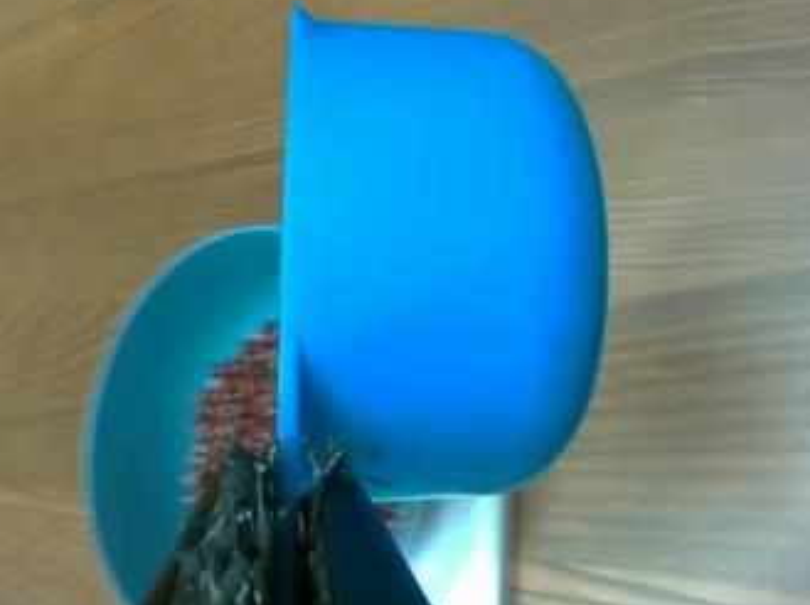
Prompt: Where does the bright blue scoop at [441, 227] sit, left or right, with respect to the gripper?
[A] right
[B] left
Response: [A]

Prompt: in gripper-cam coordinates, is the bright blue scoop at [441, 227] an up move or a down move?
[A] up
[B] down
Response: [A]

